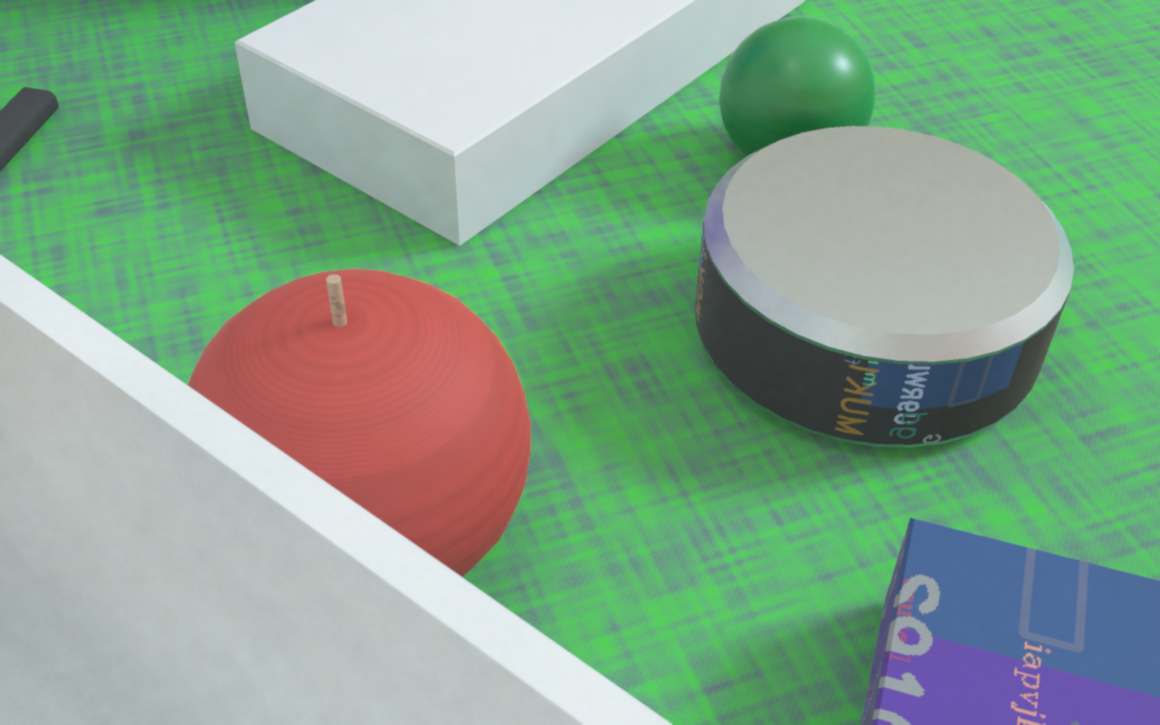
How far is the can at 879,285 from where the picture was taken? 28.6 cm, roughly.
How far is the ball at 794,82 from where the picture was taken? 34.3 cm, roughly.
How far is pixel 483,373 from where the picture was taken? 24.0 cm, roughly.
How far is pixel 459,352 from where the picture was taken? 23.8 cm, roughly.
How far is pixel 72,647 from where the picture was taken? 23.0 cm, roughly.
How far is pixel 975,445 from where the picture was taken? 30.0 cm, roughly.
